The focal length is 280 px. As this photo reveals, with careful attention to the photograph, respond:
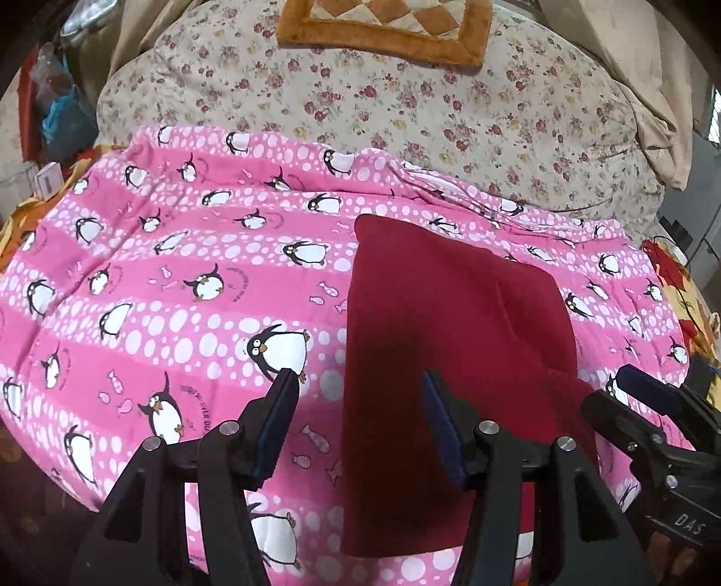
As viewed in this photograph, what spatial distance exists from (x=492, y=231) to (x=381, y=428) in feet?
1.335

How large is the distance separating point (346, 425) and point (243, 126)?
52.5cm

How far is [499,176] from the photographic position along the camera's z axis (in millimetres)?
432

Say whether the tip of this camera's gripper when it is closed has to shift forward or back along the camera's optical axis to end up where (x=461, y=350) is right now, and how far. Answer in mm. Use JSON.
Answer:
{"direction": "forward", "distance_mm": 41}

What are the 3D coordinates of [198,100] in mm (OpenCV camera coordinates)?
(-347, -432, 396)

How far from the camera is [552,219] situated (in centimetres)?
43.5

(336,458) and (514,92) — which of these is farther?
(514,92)

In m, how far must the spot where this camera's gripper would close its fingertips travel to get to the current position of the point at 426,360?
0.057

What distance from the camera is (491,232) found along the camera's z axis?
428 mm

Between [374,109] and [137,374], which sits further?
[374,109]

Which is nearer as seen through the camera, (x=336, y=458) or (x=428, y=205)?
(x=336, y=458)

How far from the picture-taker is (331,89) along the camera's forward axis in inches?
15.39

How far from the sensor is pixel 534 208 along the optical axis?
1.436 feet

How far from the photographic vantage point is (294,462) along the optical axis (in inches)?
6.45

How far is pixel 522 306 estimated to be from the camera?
0.187 m

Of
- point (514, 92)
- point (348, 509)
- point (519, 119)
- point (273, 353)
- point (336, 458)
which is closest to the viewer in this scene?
point (348, 509)

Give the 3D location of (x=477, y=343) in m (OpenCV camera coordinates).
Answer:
(0.079, 0.028, 0.174)

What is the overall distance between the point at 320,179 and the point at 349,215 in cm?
8.6

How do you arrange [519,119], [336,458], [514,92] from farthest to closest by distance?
[519,119] > [514,92] > [336,458]

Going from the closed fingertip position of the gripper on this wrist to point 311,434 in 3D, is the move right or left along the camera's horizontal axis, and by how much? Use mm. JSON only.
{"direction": "left", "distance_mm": 35}

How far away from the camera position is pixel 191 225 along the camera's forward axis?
332 mm

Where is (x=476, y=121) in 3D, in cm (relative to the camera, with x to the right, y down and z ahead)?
(22.7, -35.5, 42.6)

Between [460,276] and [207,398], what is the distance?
0.715 feet

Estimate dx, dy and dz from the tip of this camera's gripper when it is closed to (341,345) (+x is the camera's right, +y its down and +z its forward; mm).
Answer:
(-15, 1, 96)

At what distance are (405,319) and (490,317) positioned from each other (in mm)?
64

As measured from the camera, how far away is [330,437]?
178mm

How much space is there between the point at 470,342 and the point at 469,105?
1.622 feet
